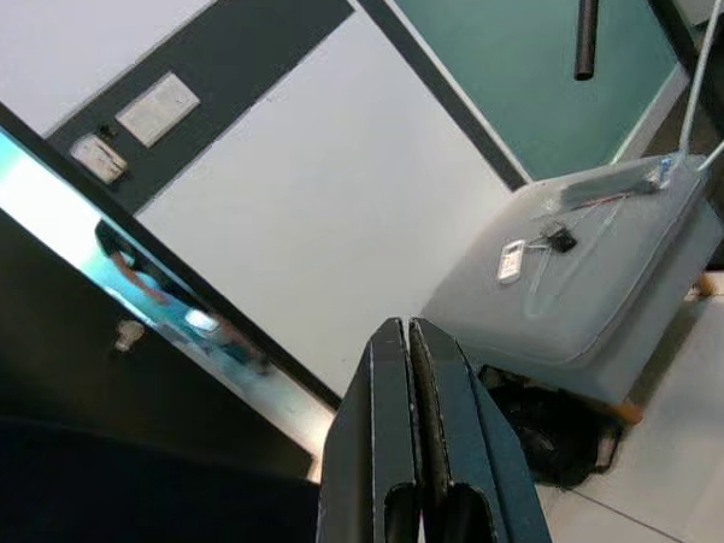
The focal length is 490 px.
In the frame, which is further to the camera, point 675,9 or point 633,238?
point 633,238

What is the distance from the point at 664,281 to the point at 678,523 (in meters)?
0.415

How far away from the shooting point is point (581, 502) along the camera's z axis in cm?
95.8

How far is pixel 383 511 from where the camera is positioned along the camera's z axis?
6.4 cm

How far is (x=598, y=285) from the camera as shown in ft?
2.818

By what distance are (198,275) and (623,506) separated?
976 millimetres

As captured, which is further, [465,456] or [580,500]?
[580,500]

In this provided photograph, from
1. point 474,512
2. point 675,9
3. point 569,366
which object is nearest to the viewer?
point 474,512

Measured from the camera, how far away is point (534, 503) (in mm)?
68

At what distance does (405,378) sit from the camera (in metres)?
0.085

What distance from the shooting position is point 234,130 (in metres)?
1.147

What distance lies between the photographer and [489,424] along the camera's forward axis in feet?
0.255

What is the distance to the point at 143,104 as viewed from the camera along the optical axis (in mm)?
1038

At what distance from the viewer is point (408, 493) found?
0.067 metres

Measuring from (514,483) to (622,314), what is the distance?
2.867 ft

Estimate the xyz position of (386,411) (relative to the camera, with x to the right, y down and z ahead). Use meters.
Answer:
(0.004, 0.022, 0.078)

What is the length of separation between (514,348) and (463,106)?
81.4 cm

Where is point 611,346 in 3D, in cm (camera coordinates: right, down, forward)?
(42.5, 12.7, 82.5)

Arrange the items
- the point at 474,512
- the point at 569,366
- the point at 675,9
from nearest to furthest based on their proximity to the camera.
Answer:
the point at 474,512, the point at 675,9, the point at 569,366

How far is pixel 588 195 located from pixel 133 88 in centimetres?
101.7

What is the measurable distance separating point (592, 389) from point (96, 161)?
1.050 m

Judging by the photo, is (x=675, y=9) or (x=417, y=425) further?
(x=675, y=9)

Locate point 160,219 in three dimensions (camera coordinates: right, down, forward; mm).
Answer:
(-444, -115, 1075)
